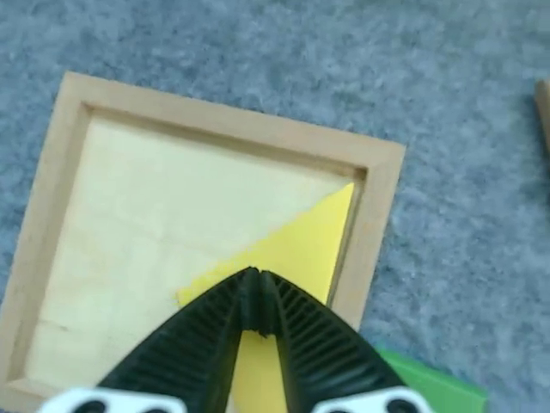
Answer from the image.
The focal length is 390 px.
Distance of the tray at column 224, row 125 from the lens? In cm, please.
12.8 cm
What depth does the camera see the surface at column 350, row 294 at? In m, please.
0.121 m
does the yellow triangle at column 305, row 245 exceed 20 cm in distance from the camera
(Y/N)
N
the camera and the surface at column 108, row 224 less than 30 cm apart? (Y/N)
Y
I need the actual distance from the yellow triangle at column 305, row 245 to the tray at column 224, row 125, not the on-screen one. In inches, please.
1.9 in
